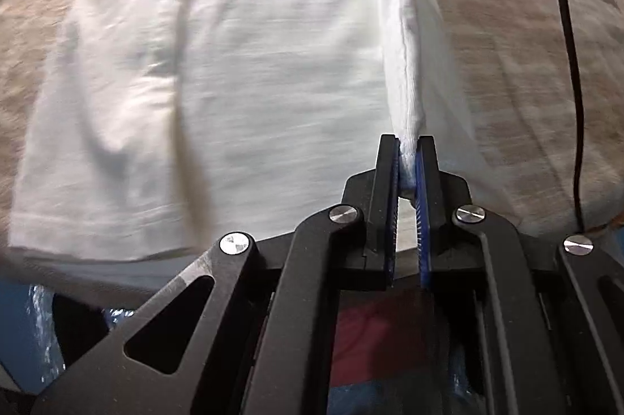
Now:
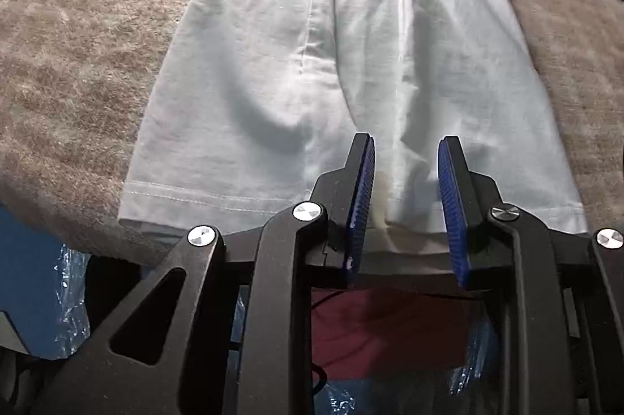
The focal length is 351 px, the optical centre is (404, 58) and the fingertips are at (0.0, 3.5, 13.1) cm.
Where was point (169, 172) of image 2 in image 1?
[40, 203]
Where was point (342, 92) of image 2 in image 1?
[173, 111]
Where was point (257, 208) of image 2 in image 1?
[102, 232]
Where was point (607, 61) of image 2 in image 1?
[513, 35]
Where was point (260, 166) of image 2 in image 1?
[104, 191]
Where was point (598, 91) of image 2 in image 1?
[499, 71]
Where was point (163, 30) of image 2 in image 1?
[41, 69]
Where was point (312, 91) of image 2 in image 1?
[138, 114]
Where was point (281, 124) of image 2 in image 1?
[112, 150]
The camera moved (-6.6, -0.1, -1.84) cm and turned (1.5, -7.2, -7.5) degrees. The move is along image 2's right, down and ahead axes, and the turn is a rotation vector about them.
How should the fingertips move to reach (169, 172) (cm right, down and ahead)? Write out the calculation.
Same point in image 1: (40, 203)
Lens distortion: too large to triangulate
Estimated depth ≈ 11.9 cm
Right of the camera ≈ -10.1 cm
Down from the camera ≈ 4.9 cm
Offset = (right, down, depth) - fingertips = (-10.1, 4.9, 11.9) - (0.0, 3.5, 13.1) = (-10.1, 1.4, -1.2) cm
Between the fingers? no
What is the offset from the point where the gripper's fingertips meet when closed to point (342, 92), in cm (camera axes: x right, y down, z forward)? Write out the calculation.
Same point in image 1: (173, 111)
Lens distortion: too large to triangulate
Estimated depth ≈ 17.1 cm
Right of the camera = (x - centre x) · depth / focal length = (342 - 404) · 17.1 / 351 = -3.0 cm
Down from the camera = (y - centre y) · depth / focal length = (92 - 58) · 17.1 / 351 = 1.7 cm
Offset = (right, down, depth) - fingertips = (-3.0, 1.7, 17.1) - (0.0, 3.5, 13.1) = (-3.0, -1.8, 4.0) cm
Between the fingers? no
